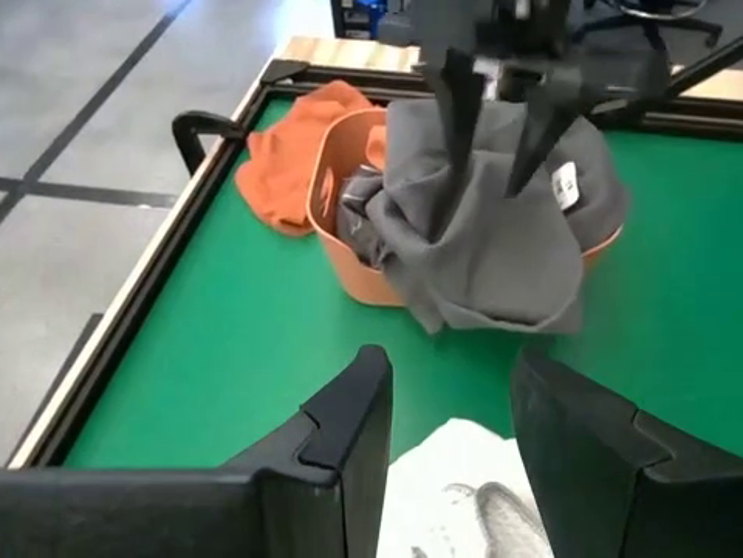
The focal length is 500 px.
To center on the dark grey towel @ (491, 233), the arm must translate right.
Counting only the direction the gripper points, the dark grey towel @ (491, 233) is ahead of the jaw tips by 11.9 in.
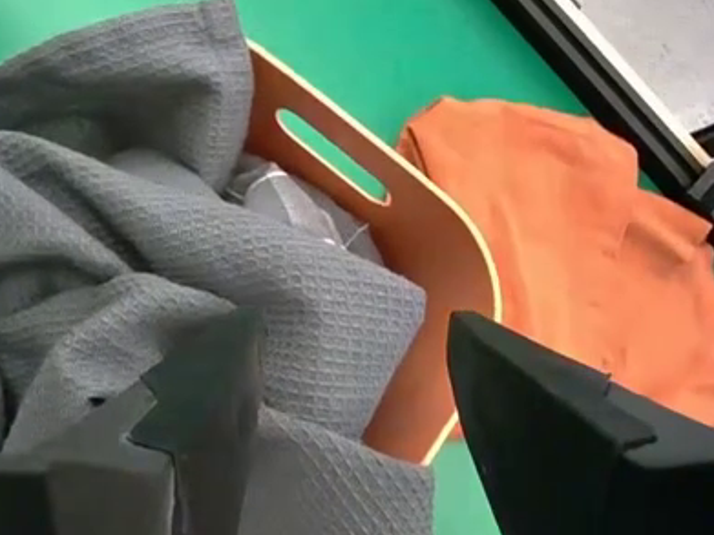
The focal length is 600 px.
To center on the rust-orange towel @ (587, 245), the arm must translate right.
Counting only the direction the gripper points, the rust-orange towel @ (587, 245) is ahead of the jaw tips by 8.9 in.
